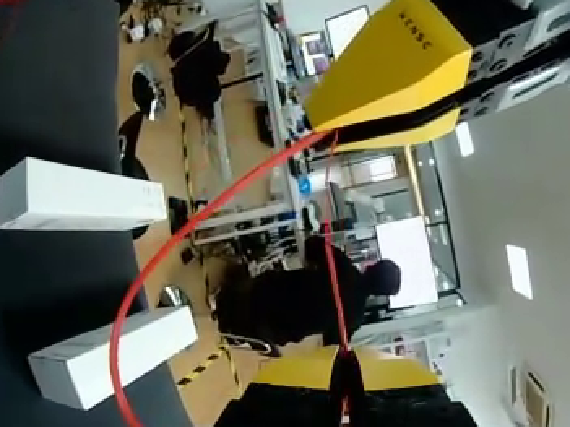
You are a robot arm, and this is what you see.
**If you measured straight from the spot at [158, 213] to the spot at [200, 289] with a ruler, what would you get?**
1728 millimetres

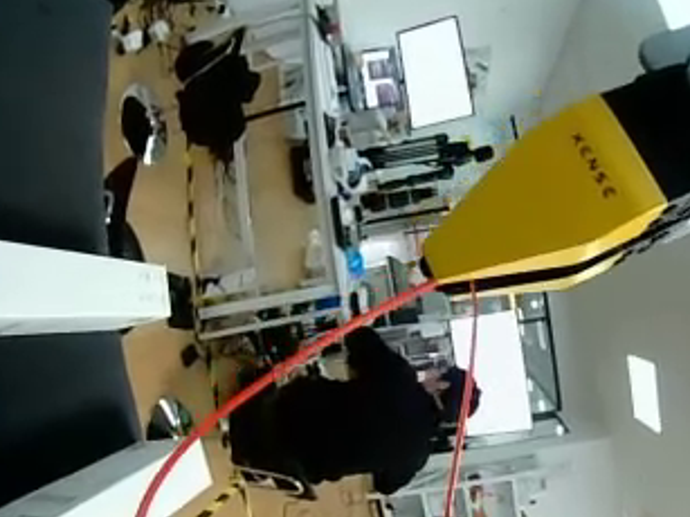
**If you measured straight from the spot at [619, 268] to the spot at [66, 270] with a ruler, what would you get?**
4031 millimetres

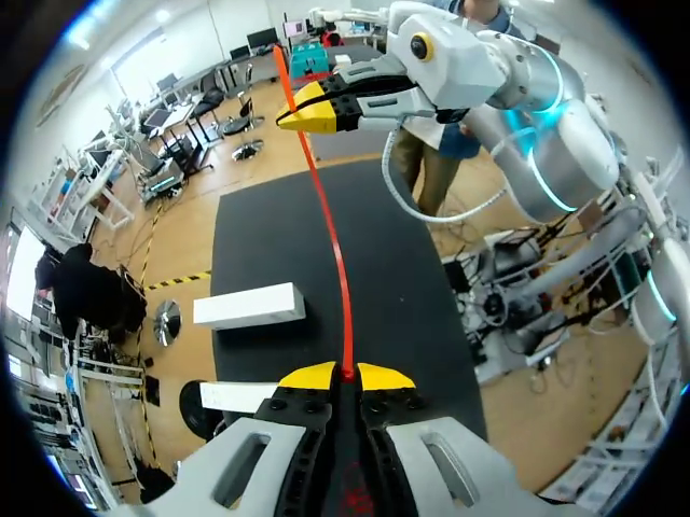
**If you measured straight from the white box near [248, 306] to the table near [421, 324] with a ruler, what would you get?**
422 millimetres

